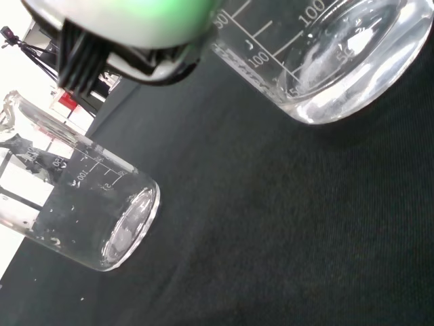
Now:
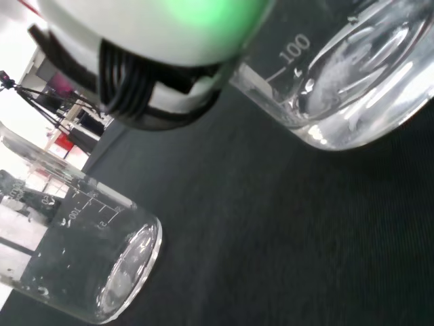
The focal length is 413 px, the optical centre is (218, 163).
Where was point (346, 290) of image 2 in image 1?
[297, 245]
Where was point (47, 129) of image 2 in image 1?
[51, 87]
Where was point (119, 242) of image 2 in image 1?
[121, 202]
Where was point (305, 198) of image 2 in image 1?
[277, 171]
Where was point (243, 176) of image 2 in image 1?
[230, 149]
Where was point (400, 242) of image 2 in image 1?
[340, 209]
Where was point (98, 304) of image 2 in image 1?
[103, 254]
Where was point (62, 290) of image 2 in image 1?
[71, 241]
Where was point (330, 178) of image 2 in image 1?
[298, 155]
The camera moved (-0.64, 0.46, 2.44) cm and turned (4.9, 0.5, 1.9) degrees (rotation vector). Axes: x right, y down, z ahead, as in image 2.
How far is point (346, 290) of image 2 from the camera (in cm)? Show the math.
Match in image 1: (297, 245)
Lens distortion: small
Corrected for the turn = (297, 245) rotated by (-4.9, -0.5, -1.9) degrees = (298, 280)
Parallax in x = 298 - 346 = -48 px
Pixels from centre = 298 - 218 = 80 px
Depth = (focal length * move right - pixels from centre * move ahead) / parallax = (413 * (-0.64) - 80 * 2.44) / (-48) = (-264.32 - 195.2) / (-48) = -459.52 / (-48) = 9.6 cm
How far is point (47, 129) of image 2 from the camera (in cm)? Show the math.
Match in image 1: (51, 87)
Lens distortion: small
Corrected for the turn = (51, 87) rotated by (-4.9, -0.5, -1.9) degrees = (47, 128)
Parallax in y = 128 - 129 = -1 px, too small to triangulate
Estimated depth: about 455.3 cm
